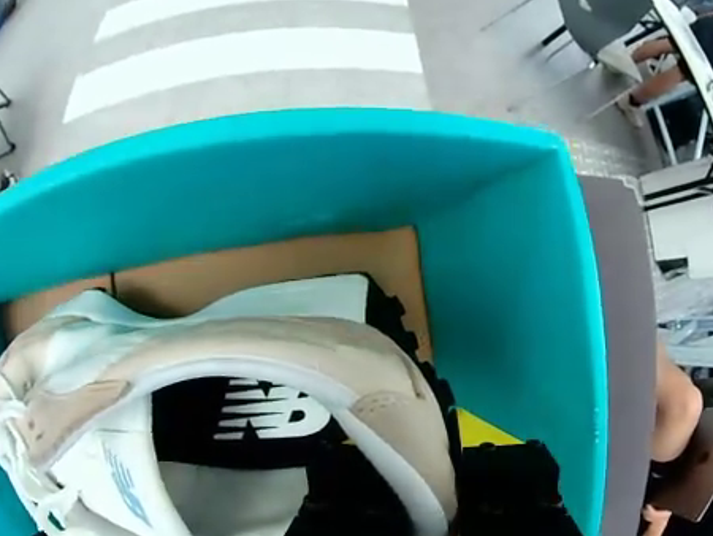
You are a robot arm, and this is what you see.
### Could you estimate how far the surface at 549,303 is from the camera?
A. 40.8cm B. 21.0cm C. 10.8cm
C.

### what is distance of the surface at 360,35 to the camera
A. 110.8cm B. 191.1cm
A.

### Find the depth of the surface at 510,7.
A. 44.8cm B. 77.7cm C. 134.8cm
C.

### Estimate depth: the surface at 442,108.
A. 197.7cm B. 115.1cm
B.

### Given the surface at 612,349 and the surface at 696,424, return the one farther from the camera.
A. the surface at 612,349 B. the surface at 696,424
B.

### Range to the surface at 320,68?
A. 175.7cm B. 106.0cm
B.

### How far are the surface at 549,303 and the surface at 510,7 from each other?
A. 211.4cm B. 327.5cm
A.

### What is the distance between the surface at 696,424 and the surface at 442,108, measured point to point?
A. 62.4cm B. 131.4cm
B.

